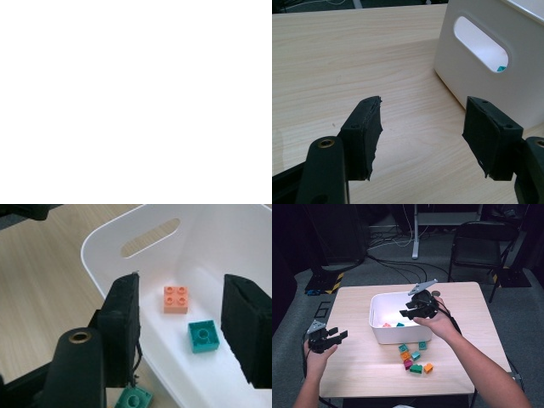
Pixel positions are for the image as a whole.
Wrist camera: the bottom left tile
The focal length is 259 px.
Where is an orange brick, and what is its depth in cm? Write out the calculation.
Pixel: (176, 299)
Opposite edges: (175, 286), (175, 313)
Span in the image = 313 - 286 = 27 px
True span ≈ 3.7 cm
Distance from the camera = focal length * true span / span in the image = 259 * 3.7 / 27 = 35.5 cm
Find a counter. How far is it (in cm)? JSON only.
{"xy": [14, 307], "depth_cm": 36.5}
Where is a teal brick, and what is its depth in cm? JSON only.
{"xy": [202, 334], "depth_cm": 31.6}
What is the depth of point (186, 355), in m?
0.318
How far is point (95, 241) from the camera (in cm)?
24.5
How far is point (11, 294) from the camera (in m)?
0.378
